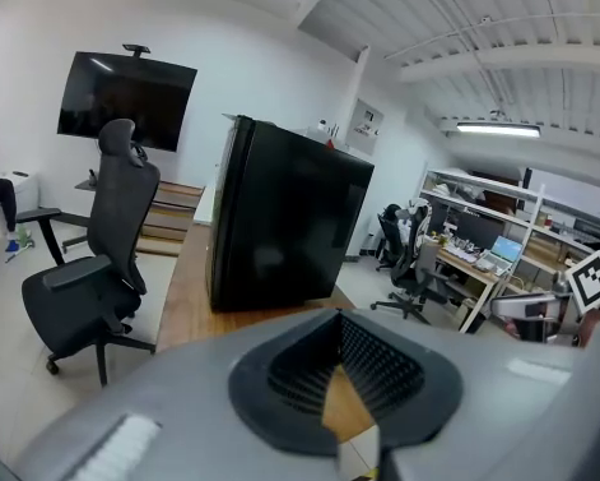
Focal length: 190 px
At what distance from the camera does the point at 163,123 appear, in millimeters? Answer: ~1260 mm
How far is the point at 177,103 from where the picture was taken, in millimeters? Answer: ~1224 mm
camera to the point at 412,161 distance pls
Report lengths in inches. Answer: ~102.9 in
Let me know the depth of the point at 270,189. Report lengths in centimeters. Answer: ~41.5 cm
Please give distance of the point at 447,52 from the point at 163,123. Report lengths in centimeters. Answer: ~290.3 cm
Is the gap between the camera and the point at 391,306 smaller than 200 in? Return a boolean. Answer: True
